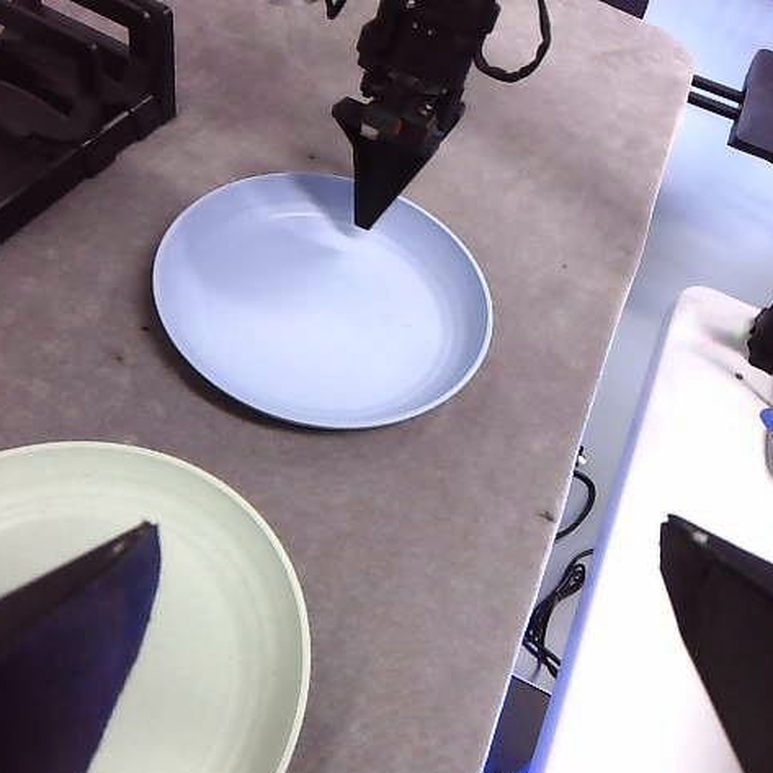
Is the part of the green plate near [40, 540] lost if only the left half of the frame is kept? Answer: No
Which side of the frame should the arm head for if it wants to touch the green plate near [40, 540]: right or left? Answer: Left
